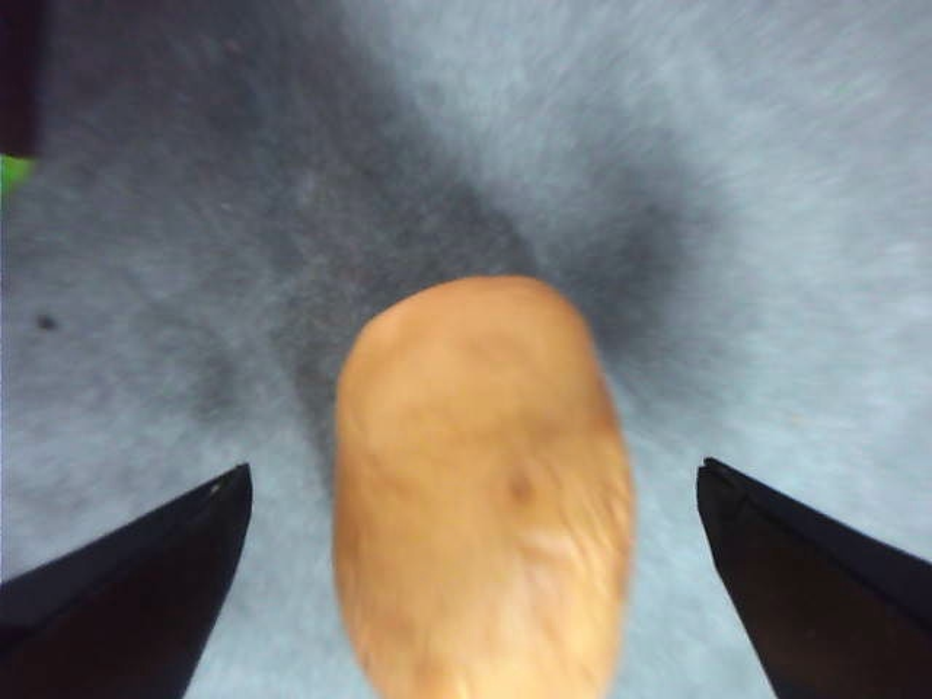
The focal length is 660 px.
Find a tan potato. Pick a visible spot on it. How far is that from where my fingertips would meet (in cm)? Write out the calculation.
Where the fingertips would meet: pixel (476, 483), depth ≈ 13.3 cm
Tan potato: pixel (484, 513), depth ≈ 10.8 cm
Ahead = object depth − fingertip depth = 10.8 − 13.3 = -2.5 cm
Right of the fingertips ≈ 0.1 cm
Down from the fingertips ≈ 0.0 cm
Distance = √(ahead² + right² + down²) = √((-2.5)² + 0.1² + 0.0²) = 2.5 cm
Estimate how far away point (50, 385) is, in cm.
15.1
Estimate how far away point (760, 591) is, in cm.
11.1
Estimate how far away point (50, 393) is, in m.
0.152
